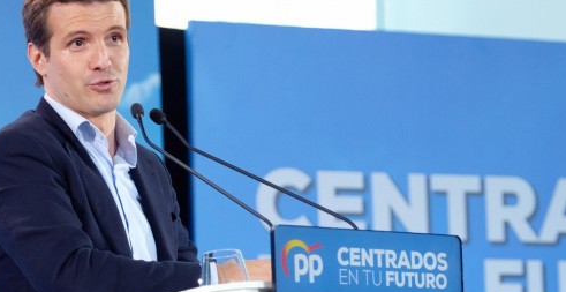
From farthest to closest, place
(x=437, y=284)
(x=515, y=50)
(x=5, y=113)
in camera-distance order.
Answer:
(x=515, y=50)
(x=5, y=113)
(x=437, y=284)

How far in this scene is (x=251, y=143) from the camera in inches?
334

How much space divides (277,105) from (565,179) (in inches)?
47.9

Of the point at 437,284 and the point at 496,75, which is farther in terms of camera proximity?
the point at 496,75

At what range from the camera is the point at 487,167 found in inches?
356

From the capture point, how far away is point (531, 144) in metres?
9.21

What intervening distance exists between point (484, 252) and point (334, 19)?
1.24 m

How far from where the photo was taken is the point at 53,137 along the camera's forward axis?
497cm

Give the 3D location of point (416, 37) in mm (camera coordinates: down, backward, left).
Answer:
(-377, -9080, -465)

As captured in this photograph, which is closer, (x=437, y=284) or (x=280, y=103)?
(x=437, y=284)

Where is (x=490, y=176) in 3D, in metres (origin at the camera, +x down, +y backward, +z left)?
(0.10, -9.04, -0.72)

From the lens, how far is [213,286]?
388 cm

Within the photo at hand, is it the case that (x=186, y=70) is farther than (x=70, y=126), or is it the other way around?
(x=186, y=70)

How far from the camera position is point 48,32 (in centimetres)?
525

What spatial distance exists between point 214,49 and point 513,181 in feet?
4.16

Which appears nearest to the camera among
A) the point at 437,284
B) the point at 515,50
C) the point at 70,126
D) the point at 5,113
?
the point at 437,284

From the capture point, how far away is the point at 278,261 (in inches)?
156

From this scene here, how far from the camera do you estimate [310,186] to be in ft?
28.1

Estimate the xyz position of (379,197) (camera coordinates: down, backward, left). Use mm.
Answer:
(174, -8727, -324)

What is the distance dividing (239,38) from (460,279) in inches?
171

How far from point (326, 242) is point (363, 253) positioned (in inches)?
3.3

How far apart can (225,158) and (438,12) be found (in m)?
2.30

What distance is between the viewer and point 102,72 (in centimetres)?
525
